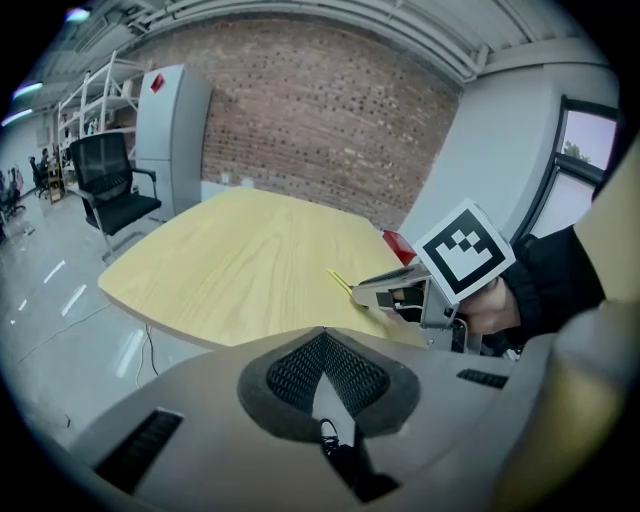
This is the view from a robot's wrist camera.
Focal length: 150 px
[request] Estimate depth: the point at column 191, row 181. Use a full sentence.
[reply] The depth of the point at column 191, row 181 is 1.235 meters.
[request] Out of the point at column 308, row 166 and the point at column 360, row 321, which one is the farther away? Use a full sentence.
[reply] Of the point at column 308, row 166 and the point at column 360, row 321, the camera is farther from the point at column 308, row 166.
[request] Please determine how far apart the point at column 360, row 321 and the point at column 240, row 194 are. Use a full sentence.
[reply] The Euclidean distance from the point at column 360, row 321 to the point at column 240, row 194 measures 0.525 meters.
